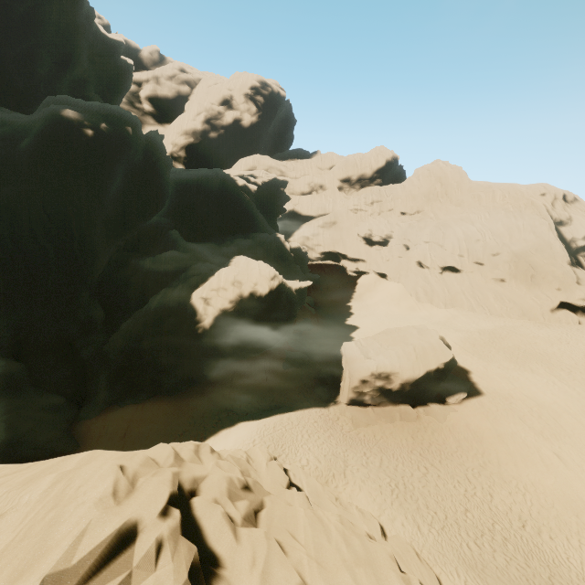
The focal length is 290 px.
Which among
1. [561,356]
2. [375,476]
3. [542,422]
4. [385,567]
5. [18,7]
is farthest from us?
[18,7]

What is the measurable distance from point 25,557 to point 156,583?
6.65ft

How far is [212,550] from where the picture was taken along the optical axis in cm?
646

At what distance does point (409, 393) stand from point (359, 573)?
18.6m

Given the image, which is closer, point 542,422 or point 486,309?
point 542,422

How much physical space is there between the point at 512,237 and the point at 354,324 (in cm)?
2619

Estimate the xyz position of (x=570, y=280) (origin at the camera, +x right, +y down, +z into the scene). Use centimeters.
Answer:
(3351, -149, 3522)

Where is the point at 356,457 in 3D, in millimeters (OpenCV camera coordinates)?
(4184, 10867, 19266)

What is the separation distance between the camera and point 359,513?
1480cm

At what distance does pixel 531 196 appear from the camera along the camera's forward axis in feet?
147

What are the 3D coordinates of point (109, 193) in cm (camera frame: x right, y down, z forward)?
(-1778, -962, 2838)

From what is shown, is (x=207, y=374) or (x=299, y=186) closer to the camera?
(x=207, y=374)

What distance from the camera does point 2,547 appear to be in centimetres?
495

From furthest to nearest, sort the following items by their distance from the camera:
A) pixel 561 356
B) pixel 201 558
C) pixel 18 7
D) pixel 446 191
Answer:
pixel 446 191 → pixel 18 7 → pixel 561 356 → pixel 201 558

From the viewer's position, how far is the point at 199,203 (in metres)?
39.1

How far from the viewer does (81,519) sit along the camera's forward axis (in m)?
5.12

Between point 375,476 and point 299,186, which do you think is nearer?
point 375,476

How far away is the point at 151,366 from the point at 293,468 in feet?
47.8

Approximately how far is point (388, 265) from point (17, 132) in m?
51.0

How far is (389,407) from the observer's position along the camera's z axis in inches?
948

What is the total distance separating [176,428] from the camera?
2212 centimetres

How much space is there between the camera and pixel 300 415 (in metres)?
23.9

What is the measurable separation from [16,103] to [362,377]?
46903 mm
